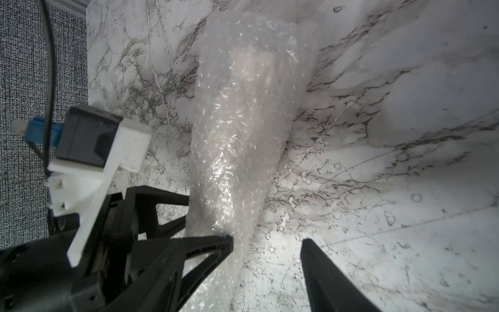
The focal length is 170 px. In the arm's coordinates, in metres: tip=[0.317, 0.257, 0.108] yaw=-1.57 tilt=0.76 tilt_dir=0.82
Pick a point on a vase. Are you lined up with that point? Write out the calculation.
Vase: pixel (254, 72)
Going straight down, the gripper lands at: (299, 208)
Error right in the picture ≈ -0.012 m
Error up in the picture ≈ 0.106 m
Picture right, in the arm's axes = (cos(yaw), sin(yaw)) = (cos(-1.57), sin(-1.57)) = (0.001, -1.000)
Picture up, in the arm's axes = (-sin(yaw), cos(yaw)) = (1.000, 0.001)
Move = error right * picture right + error up * picture up = -0.012 * (0.001, -1.000) + 0.106 * (1.000, 0.001) = (0.106, 0.012) m
Target = tip + move = (0.317, 0.257) + (0.106, 0.012) = (0.423, 0.269) m
Distance to move = sqrt(0.106^2 + 0.012^2) = 0.107 m
Lined up (within 0.02 m)? 0.107 >= 0.02, so no
